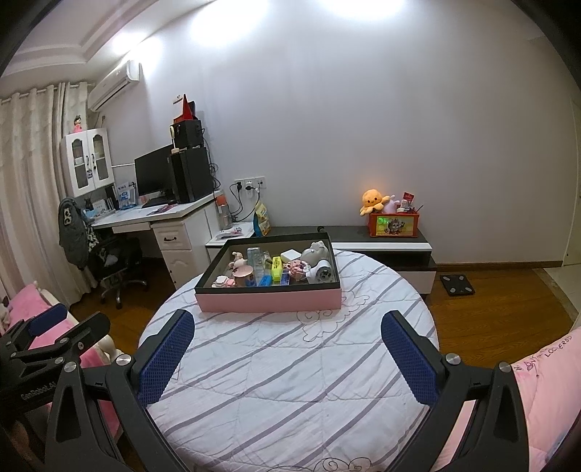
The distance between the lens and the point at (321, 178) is 58.8 in.
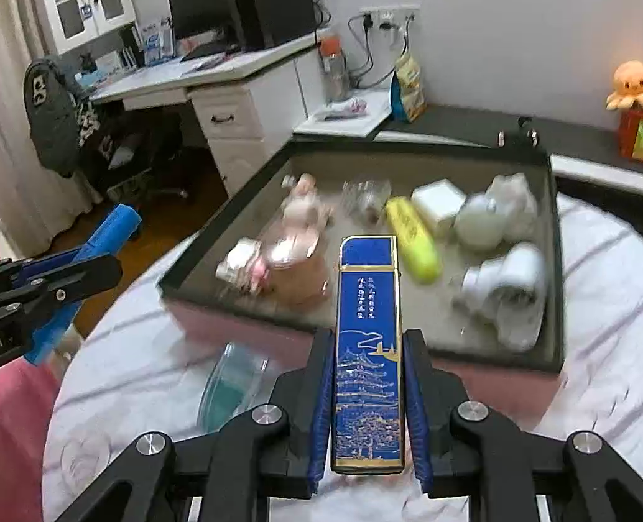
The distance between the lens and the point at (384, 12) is 46.6 in.
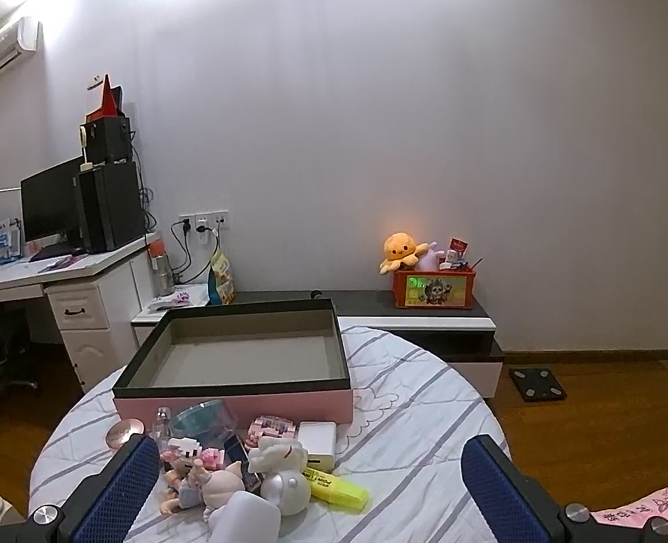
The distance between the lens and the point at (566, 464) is 40.5 in.
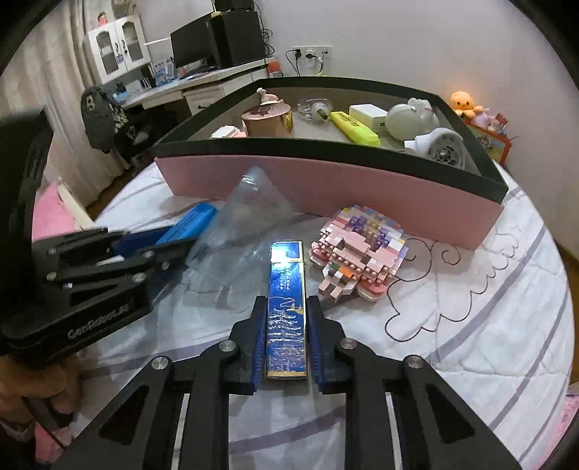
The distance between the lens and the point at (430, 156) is 5.6 in.
